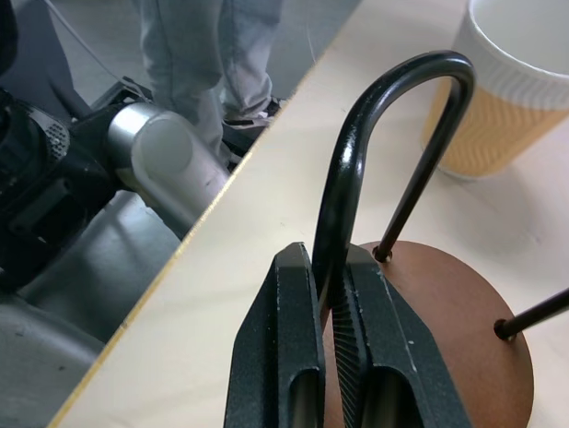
Input: Of the point at (62,206) and the point at (317,248), which has the smaller depth?
A. the point at (317,248) B. the point at (62,206)
Output: A
Input: Where along the depth axis is the point at (249,312), counting from the camera?
A. 71 mm B. 45 mm
Output: A
Input: Which of the point at (277,11) and the point at (255,164) is the camera farther from?
A. the point at (255,164) B. the point at (277,11)
Output: B
Input: Is the point at (490,85) less than 320 mm away from where the picture was taken?
A. No B. Yes
Output: B
Input: So how far away from us is the point at (231,233) in this picture?
A. 93 mm B. 302 mm C. 137 mm D. 204 mm
Output: D
